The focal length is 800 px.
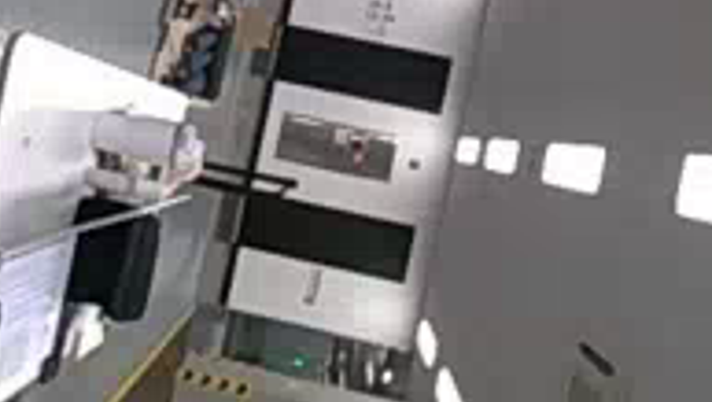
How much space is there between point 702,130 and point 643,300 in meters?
0.836

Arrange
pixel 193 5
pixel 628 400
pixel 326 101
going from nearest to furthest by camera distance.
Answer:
pixel 628 400 < pixel 193 5 < pixel 326 101

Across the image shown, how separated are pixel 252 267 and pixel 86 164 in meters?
7.167

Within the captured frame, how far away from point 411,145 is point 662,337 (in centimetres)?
514.5

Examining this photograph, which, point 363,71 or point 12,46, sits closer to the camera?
point 12,46

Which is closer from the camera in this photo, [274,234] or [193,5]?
[193,5]

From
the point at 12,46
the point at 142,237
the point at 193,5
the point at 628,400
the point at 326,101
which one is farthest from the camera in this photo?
the point at 326,101

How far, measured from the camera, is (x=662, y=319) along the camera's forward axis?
365.9cm

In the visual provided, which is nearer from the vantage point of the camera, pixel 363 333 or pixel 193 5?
pixel 193 5

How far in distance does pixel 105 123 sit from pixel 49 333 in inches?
15.80

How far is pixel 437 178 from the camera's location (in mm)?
8657

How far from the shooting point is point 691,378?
10.835 ft

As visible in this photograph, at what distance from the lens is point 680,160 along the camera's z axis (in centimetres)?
376.1

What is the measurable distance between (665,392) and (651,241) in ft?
2.446

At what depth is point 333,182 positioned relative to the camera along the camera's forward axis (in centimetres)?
855.1

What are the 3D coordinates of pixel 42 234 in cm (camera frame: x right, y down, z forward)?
(-53.2, 5.6, 132.5)

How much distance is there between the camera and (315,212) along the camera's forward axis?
860.8 centimetres

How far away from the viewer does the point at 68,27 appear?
3084 millimetres

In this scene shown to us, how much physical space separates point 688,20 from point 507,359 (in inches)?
109.18

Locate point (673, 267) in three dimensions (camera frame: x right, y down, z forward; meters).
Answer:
(1.361, 0.274, 3.648)

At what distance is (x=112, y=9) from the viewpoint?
3536mm

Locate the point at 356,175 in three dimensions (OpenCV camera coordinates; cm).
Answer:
(-2.0, -29.3, 856.7)

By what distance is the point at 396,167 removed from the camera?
860.3cm
